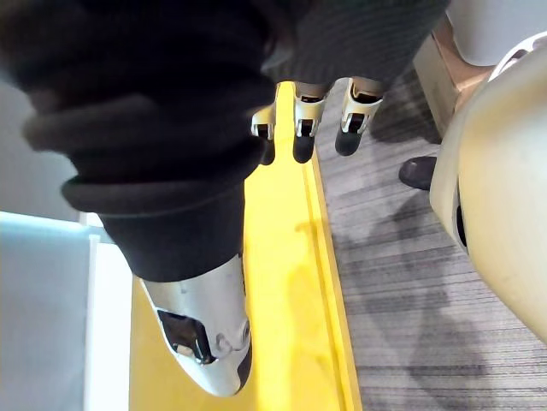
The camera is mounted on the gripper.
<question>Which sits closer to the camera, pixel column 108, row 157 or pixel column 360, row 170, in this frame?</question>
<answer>The closer one is pixel column 108, row 157.</answer>
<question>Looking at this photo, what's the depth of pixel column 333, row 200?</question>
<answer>639 mm.</answer>
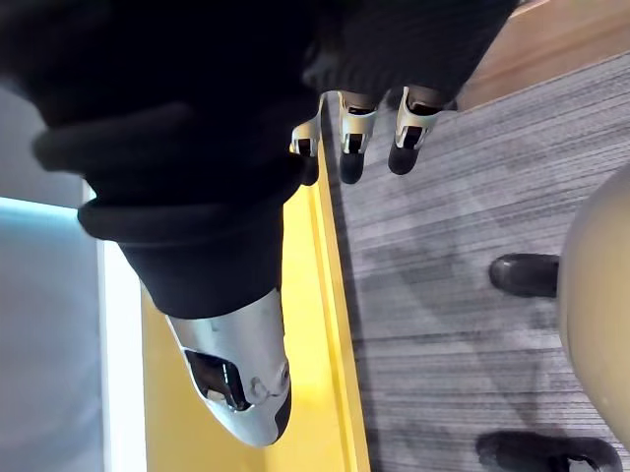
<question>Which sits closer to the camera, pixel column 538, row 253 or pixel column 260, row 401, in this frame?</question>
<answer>The closer one is pixel column 260, row 401.</answer>
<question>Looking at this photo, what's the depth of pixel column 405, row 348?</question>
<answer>596 mm.</answer>
